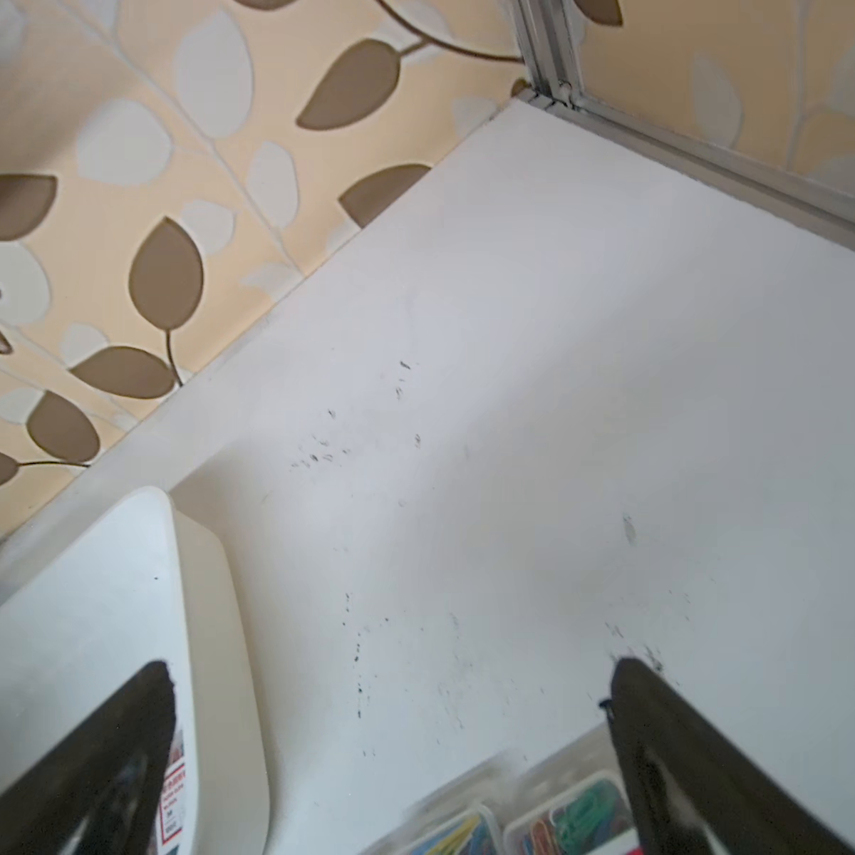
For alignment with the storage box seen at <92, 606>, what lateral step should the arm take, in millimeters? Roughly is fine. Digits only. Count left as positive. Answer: 233
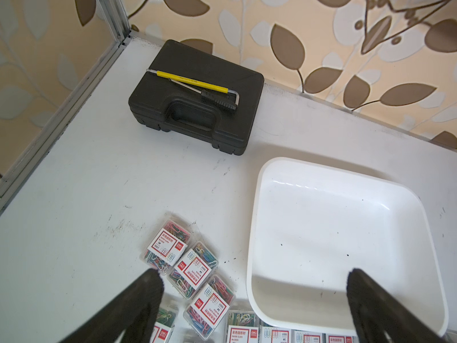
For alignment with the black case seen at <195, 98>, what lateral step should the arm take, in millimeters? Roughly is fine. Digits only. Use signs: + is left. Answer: 117
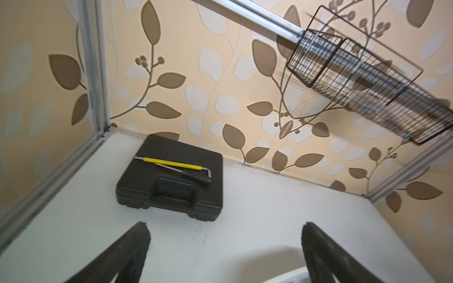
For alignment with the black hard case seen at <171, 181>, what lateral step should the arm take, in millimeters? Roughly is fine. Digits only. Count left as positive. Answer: 127
